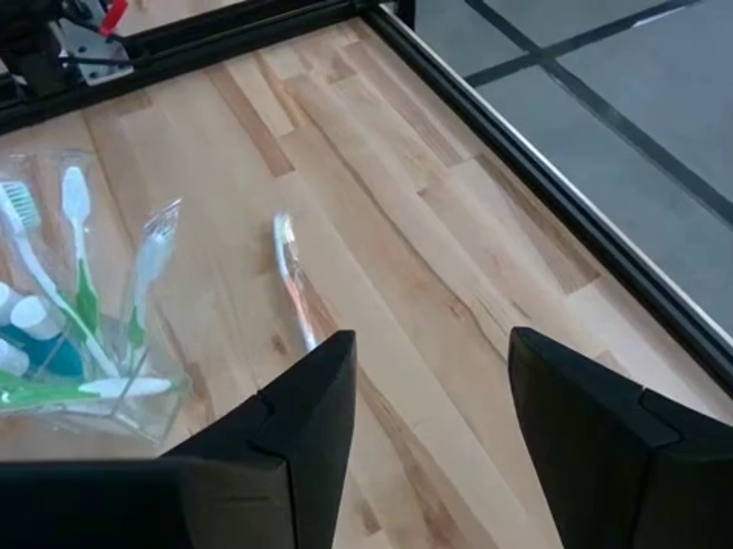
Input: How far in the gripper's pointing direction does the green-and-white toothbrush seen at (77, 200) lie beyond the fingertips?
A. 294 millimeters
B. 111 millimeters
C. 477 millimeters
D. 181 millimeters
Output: D.
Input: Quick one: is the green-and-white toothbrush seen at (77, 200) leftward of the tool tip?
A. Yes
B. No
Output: A.
